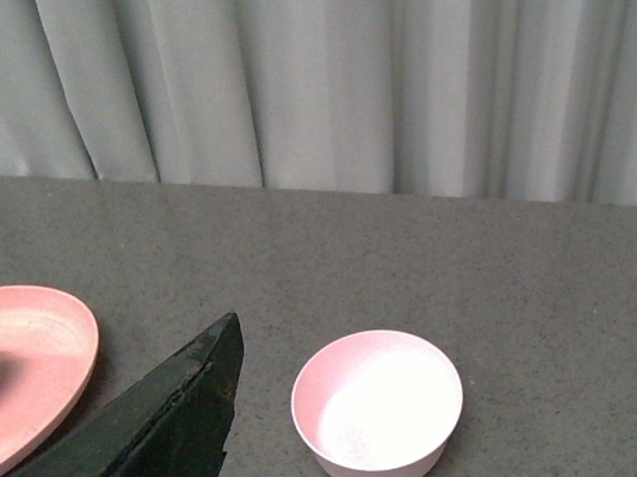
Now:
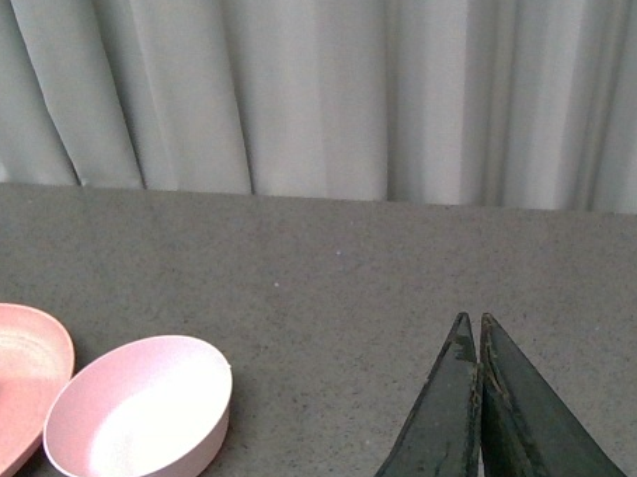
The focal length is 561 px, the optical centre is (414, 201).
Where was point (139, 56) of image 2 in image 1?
[156, 54]
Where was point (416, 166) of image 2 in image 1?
[420, 159]
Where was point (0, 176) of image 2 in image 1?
[21, 170]
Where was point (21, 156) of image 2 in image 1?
[42, 151]
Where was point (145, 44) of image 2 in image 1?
[162, 42]
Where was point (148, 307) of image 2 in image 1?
[165, 292]
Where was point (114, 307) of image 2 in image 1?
[133, 292]
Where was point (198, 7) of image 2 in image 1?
[213, 7]
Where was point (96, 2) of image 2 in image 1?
[115, 2]
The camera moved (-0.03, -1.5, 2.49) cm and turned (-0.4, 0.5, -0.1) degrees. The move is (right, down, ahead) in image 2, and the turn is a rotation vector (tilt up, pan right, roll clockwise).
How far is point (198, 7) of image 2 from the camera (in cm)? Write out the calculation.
Same point in image 1: (213, 7)
Lens distortion: small
With the camera's turn undone = (213, 7) rotated by (0.4, -0.5, 0.1) degrees = (207, 2)
Parallax in x = 207 - 198 = 9 px, too small to triangulate
Depth ~ 58.7 cm
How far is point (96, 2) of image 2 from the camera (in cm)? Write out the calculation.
Same point in image 1: (115, 2)
Lens distortion: small
With the camera's turn undone = (115, 2) rotated by (0.4, -0.5, 0.1) degrees = (108, -4)
Parallax in x = 108 - 96 = 12 px
Pixels from centre = 108 - 414 = -306 px
Depth = (focal length * move right - pixels from centre * move ahead) / parallax = (561 * (-0.03) - (-306) * 2.49) / 12 = (-16.83 - (-761.94)) / 12 = 745.11 / 12 = 62.1 cm
